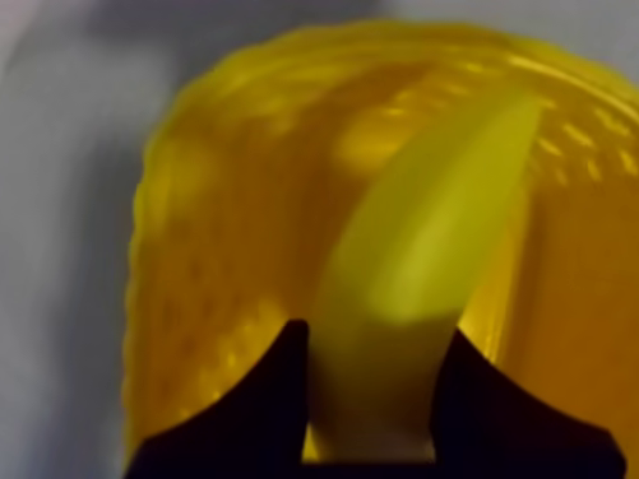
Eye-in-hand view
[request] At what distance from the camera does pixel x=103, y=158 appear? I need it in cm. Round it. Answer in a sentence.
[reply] Pixel x=103, y=158 has a depth from the camera of 25 cm.
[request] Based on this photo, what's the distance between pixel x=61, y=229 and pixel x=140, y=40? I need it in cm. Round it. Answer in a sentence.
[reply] In the real scene, pixel x=61, y=229 and pixel x=140, y=40 are separated by 12 cm, point to point.
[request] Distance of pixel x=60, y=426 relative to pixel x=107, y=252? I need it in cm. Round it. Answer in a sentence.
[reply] A straight line from pixel x=107, y=252 to pixel x=60, y=426 would be 12 cm long.
